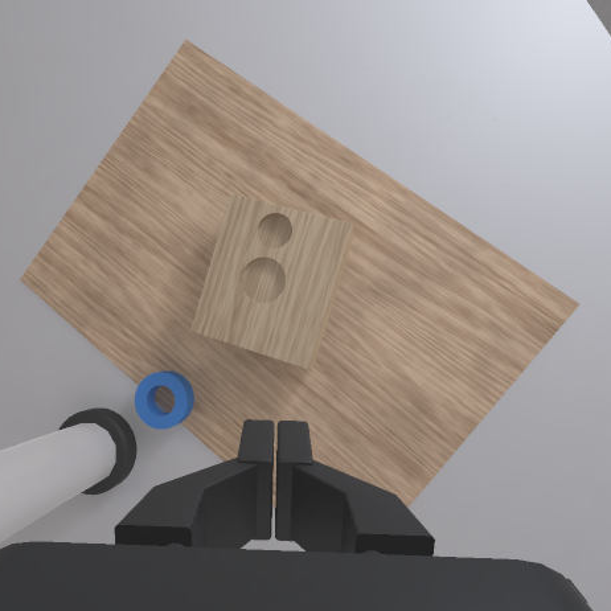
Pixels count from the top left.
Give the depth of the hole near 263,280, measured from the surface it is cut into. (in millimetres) 7
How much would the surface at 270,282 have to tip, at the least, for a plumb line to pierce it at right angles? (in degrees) 0
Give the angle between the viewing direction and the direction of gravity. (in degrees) 8
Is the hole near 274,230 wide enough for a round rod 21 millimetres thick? yes
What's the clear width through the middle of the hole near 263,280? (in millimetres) 43
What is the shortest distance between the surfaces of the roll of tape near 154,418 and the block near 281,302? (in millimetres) 55
